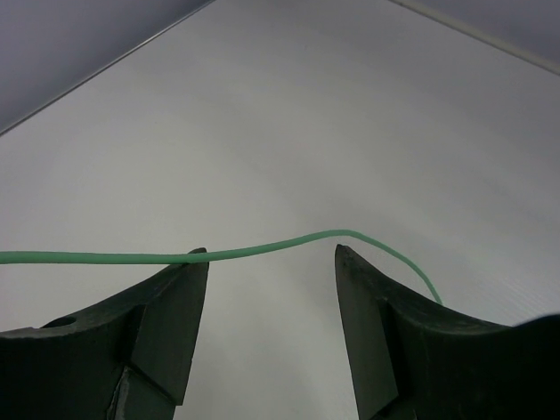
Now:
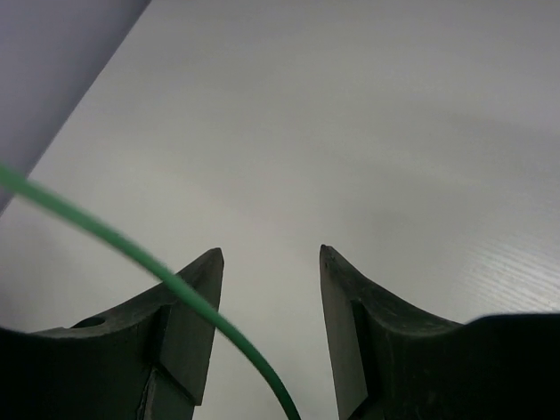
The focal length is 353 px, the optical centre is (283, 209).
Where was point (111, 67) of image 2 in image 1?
[141, 58]
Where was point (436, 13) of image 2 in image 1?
[519, 193]
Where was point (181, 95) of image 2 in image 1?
[206, 137]
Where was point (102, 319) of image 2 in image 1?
on the gripper
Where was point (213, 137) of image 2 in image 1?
[225, 210]
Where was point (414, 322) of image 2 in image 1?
on the gripper
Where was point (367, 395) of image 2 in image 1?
on the gripper
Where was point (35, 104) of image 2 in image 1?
[37, 61]
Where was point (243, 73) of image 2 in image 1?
[285, 148]
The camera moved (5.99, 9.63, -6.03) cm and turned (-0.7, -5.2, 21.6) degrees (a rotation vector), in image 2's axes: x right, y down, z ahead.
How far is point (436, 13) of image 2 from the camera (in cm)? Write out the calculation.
Same point in image 1: (519, 193)
Lens distortion: small
Without the rotation = (519, 193) rotated by (0.7, 5.2, -21.6) degrees = (543, 90)
Shift in x = 543 − 436 = 107 px
Pixels from centre = 543 − 283 = 260 px
Depth = (focal length × move right − pixels from centre × move ahead) ÷ shift = (353 × 5.99 − 260 × (-6.03)) ÷ 107 = (2114.47 − (-1567.8)) ÷ 107 = 3682.27 ÷ 107 = 34.4 cm
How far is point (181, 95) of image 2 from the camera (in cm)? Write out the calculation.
Same point in image 1: (206, 137)
Lens distortion: small
Without the rotation = (206, 137) rotated by (0.7, 5.2, -21.6) degrees = (217, 161)
Shift in y = 161 − 95 = 66 px
Pixels from centre = 161 − 209 = -48 px
Depth = (focal length × move down − pixels from centre × move ahead) ÷ shift = (353 × 9.63 − (-48) × (-6.03)) ÷ 66 = (3399.39 − 289.44) ÷ 66 = 3109.95 ÷ 66 = 47.1 cm
